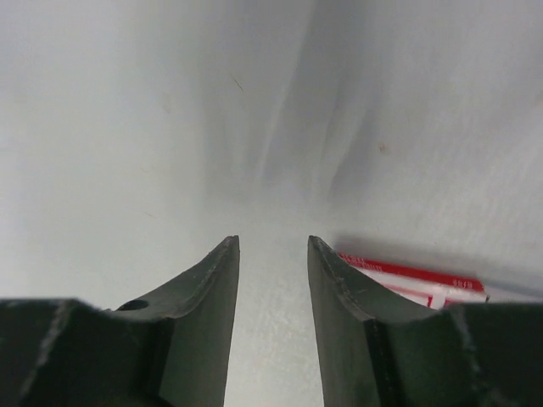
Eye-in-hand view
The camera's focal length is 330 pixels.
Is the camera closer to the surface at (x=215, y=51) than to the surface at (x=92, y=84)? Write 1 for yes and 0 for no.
1
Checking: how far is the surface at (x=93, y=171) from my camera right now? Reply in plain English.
19.2 centimeters from the camera.
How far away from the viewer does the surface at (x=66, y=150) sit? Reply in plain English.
I'd estimate 19.2 centimeters.
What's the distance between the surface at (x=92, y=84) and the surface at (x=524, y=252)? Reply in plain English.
Roughly 21.7 centimeters.
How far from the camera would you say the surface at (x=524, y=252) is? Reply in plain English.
It's 13.7 centimeters away.
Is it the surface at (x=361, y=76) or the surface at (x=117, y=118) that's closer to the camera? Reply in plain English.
The surface at (x=361, y=76) is closer to the camera.
